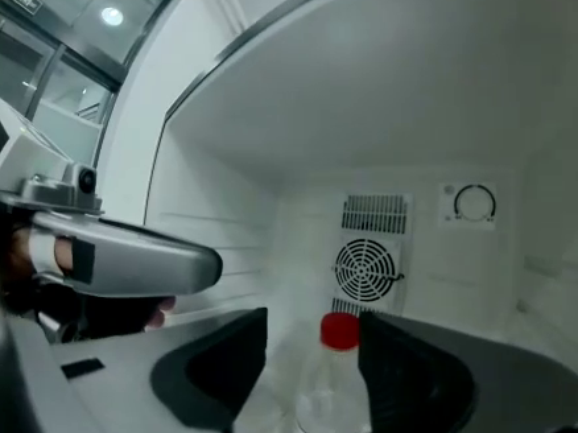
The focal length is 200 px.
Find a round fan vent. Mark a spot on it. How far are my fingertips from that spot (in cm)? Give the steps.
Where the fingertips would meet: pixel (300, 308), depth ≈ 10.7 cm
Round fan vent: pixel (366, 272), depth ≈ 23.9 cm
Forward = object depth - fingertip depth = 23.9 - 10.7 = 13.2 cm
Right of the fingertips ≈ 7.4 cm
Down from the fingertips ≈ 1.9 cm
Straight-line distance = sqrt(forward^2 + right^2 + down^2) = sqrt(13.2^2 + 7.4^2 + 1.9^2) = 15.3 cm
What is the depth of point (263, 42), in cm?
9.0
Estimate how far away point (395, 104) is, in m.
0.126
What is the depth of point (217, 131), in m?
0.200
